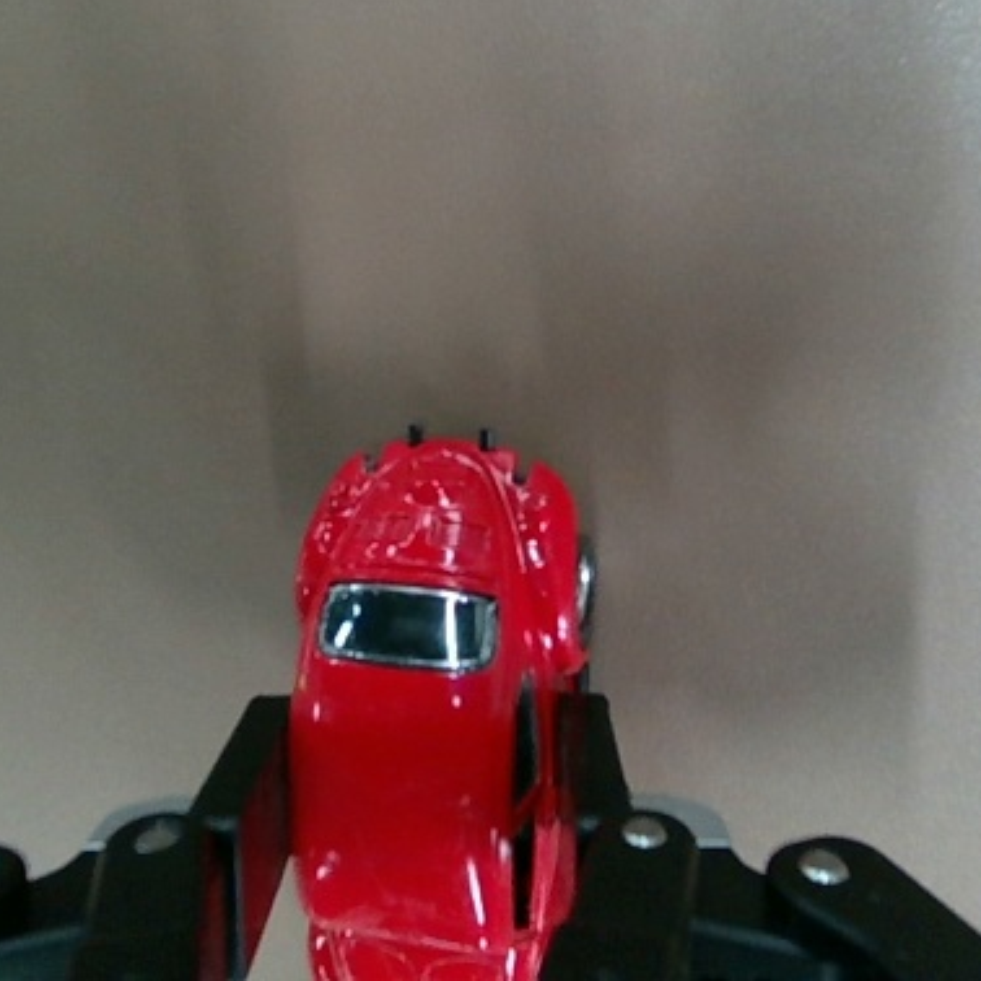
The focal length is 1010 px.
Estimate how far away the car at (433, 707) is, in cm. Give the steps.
True size ≈ 3.8 cm
Edges: (290, 700), (555, 713)
Apparent size = √((555 − 290)² + (713 − 700)²) = 265 px
Depth = focal length × true size / apparent size = 1010 × 3.8 / 265 = 14.5 cm
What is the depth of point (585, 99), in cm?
15.1
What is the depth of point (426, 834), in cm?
13.6
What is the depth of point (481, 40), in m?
0.154
